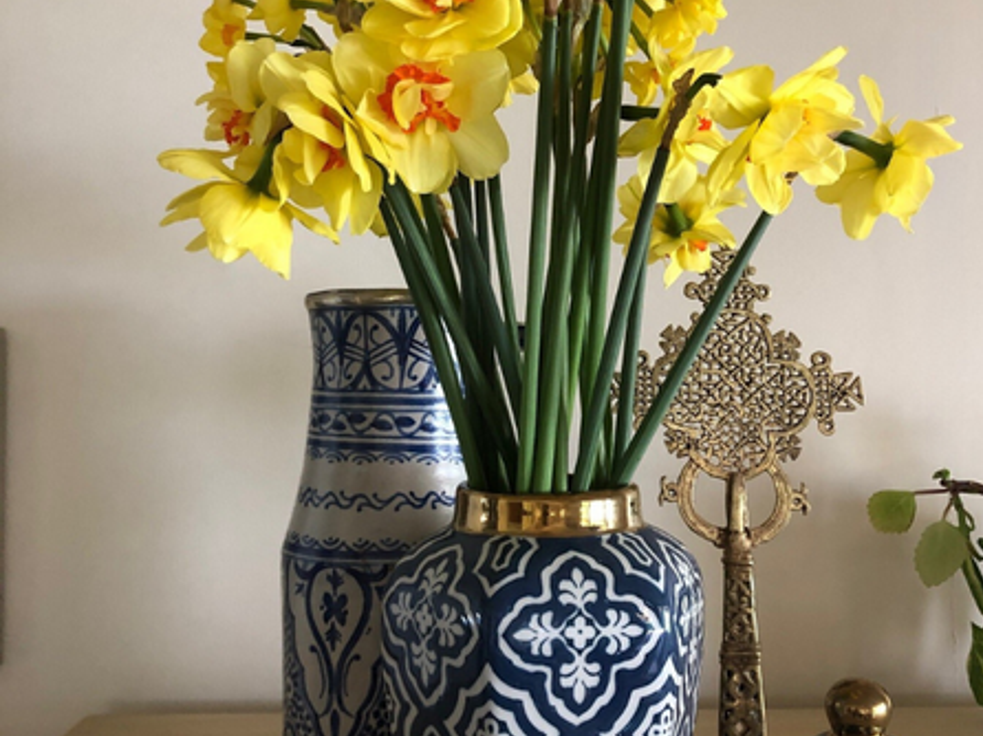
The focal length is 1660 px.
Now determine: the green flower stem seen at (558, 276) or the metal cross stand, which is farther from the camera?
=> the metal cross stand
From the camera, how far is the plant stem seen at (538, 258)? A rough figure will do.
=> about 0.75 meters
Does the surface at (294, 14) appear deeper in the image than the surface at (746, 12)? Answer yes or no.
=> no
The surface at (232, 421) is how far from the camera? A rough figure will do.
=> about 1.10 meters
How far does the metal cross stand seen at (737, 450) sit from the plant stem seen at (538, 258)? A rough figure will do.
=> about 0.25 meters
Could you tell me how far apart the green flower stem seen at (558, 276) and the surface at (746, 12) really are? A rough figure will do.
=> about 0.45 meters
